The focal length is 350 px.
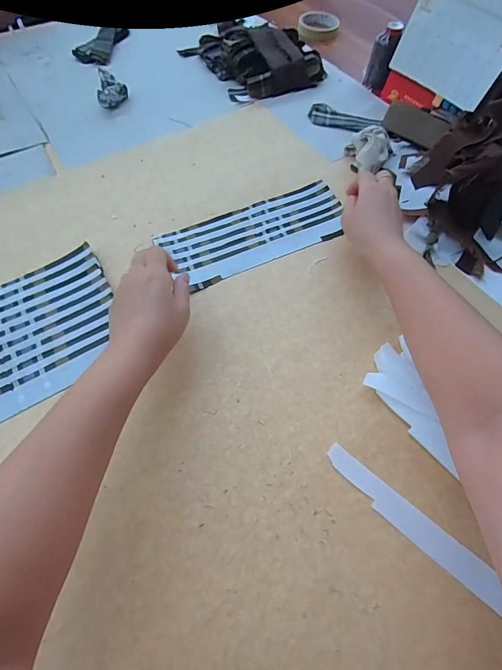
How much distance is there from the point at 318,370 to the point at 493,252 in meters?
0.29

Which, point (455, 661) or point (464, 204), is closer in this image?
point (455, 661)

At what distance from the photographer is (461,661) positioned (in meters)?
0.26

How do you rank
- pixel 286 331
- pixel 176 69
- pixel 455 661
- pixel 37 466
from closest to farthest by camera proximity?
pixel 37 466, pixel 455 661, pixel 286 331, pixel 176 69

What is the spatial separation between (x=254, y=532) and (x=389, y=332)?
256mm

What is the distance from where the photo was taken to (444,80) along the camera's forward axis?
1.756 feet

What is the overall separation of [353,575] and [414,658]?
0.212ft

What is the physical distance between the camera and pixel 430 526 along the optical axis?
1.001ft

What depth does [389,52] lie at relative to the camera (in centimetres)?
58.3

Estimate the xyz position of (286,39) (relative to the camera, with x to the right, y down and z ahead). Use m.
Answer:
(0.063, -0.523, 0.621)

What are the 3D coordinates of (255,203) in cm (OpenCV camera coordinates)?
(0.6, -18.7, 49.5)

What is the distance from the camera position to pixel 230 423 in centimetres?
35.3

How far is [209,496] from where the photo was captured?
1.046 ft

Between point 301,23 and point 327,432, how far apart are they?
837 mm

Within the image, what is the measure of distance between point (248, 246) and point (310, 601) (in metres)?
0.38

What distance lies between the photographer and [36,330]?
390mm

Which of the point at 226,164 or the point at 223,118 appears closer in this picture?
the point at 226,164

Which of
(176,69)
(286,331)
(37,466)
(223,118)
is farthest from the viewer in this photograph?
(176,69)

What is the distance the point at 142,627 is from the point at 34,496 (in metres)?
0.15

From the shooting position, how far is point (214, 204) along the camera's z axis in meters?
0.49

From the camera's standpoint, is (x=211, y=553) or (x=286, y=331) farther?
(x=286, y=331)

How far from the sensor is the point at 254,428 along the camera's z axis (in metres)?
0.35

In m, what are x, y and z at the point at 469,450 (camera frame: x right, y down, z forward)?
(0.165, 0.087, 0.258)
